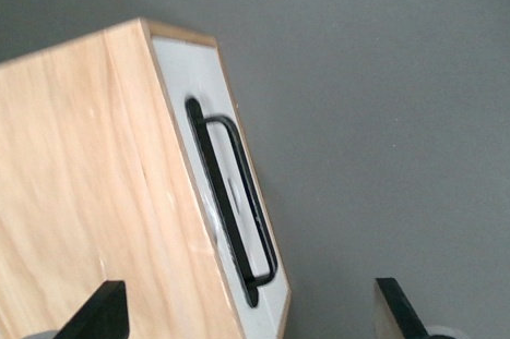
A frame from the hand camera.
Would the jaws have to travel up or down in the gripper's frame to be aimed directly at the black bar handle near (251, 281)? Down
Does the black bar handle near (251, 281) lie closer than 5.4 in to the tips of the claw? No
